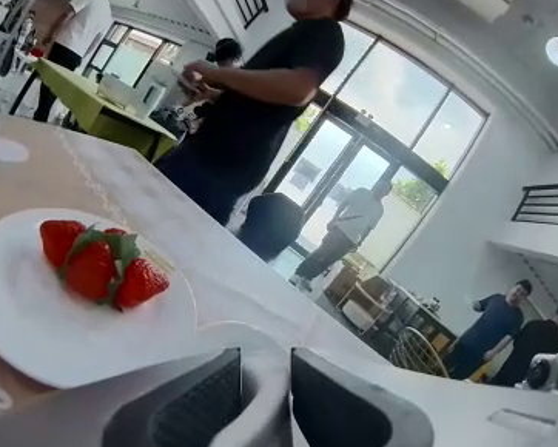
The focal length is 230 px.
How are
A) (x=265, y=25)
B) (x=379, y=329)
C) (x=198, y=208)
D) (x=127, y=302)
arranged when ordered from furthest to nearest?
1. (x=265, y=25)
2. (x=379, y=329)
3. (x=198, y=208)
4. (x=127, y=302)

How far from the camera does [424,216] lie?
371.8cm

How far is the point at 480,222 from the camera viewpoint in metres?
3.402

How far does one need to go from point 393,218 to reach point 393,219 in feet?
0.089

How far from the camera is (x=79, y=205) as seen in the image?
0.181 m

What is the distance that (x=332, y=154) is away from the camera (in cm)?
400.8

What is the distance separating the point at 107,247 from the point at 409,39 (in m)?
5.402

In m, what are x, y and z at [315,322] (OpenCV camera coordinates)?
(0.050, 0.136, 0.299)

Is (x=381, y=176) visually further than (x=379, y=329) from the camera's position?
Yes

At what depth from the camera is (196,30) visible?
3.522m

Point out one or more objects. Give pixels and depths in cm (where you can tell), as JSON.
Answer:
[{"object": "strawberries", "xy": [102, 265], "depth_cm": 11.5}, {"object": "white plate", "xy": [25, 318]}]

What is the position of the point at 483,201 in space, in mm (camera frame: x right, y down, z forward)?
(3603, -440, 3379)

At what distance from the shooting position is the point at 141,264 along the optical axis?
135 mm

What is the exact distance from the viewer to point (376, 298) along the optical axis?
298.5 cm

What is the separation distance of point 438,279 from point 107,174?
458.3 centimetres

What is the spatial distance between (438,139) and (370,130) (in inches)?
49.77

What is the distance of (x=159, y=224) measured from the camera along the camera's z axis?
0.259 meters
